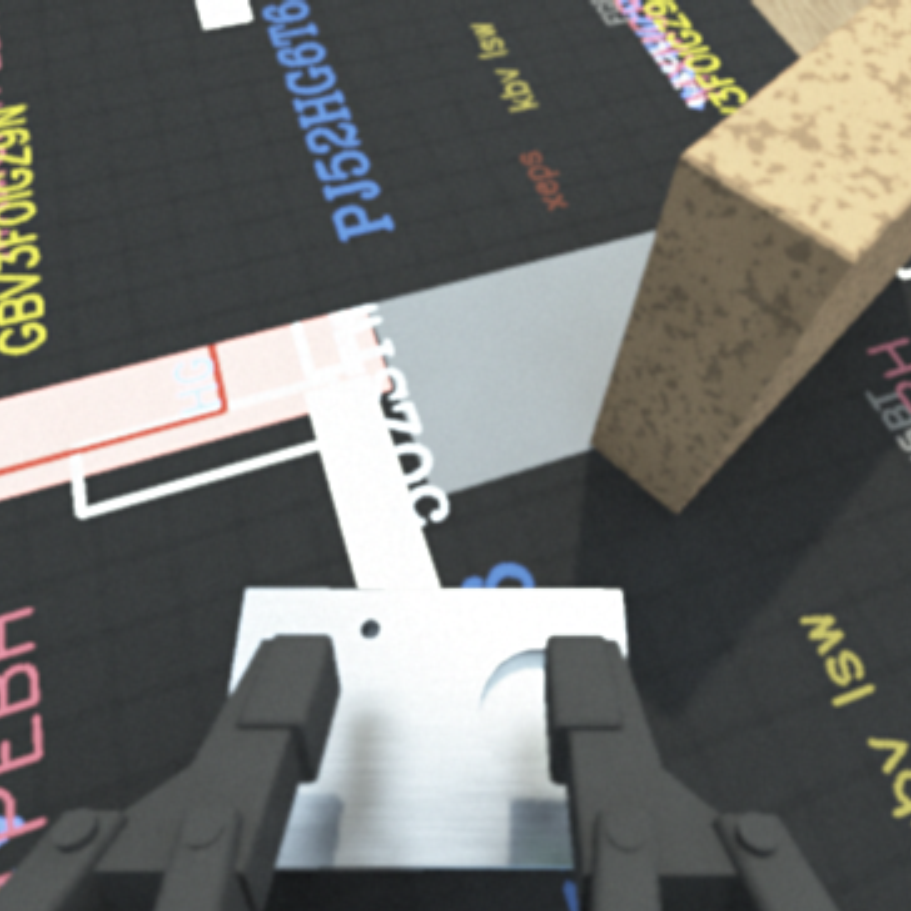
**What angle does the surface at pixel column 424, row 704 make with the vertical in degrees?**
90

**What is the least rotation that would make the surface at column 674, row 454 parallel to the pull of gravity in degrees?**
0

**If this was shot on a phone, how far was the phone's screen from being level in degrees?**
28

